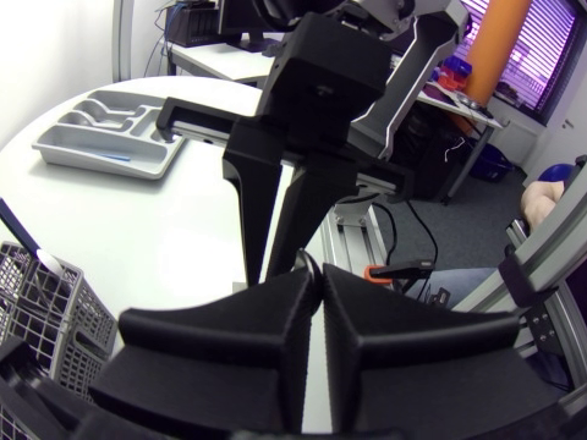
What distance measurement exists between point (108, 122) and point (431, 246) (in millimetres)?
1659

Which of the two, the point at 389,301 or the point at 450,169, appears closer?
the point at 389,301

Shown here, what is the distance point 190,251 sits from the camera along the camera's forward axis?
39.1cm

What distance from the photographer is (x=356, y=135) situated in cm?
38.3

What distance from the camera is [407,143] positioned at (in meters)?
1.78

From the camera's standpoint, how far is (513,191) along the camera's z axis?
230.4 centimetres

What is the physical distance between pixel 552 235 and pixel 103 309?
15.75 inches

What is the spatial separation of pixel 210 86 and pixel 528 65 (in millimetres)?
3317

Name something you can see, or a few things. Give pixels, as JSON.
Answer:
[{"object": "organizer", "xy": [110, 128]}]

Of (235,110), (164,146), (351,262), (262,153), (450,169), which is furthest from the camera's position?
(450,169)

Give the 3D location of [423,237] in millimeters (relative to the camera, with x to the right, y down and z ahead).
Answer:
(786, 118, 1551)

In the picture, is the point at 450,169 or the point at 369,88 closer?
the point at 369,88

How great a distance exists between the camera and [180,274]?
1.187 ft

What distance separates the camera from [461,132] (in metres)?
1.50

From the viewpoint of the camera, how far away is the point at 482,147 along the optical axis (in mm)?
1479

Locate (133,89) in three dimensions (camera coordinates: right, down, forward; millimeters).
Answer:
(-522, -400, 709)

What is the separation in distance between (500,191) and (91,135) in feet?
10.10

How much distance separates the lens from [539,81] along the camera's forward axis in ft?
6.47
